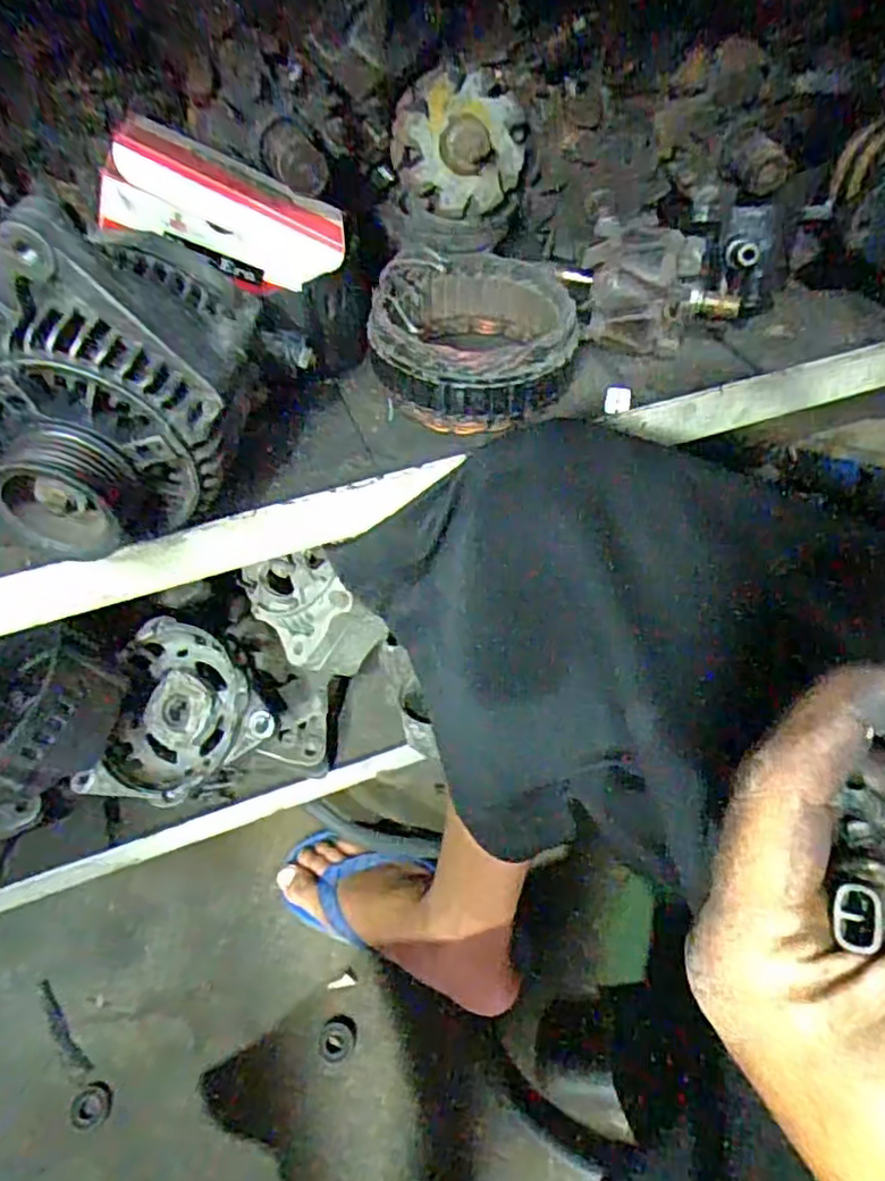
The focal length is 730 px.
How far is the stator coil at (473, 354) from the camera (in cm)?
46.9
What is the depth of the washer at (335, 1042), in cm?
62.7
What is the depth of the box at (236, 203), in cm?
41.6
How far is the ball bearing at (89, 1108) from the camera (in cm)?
60.4
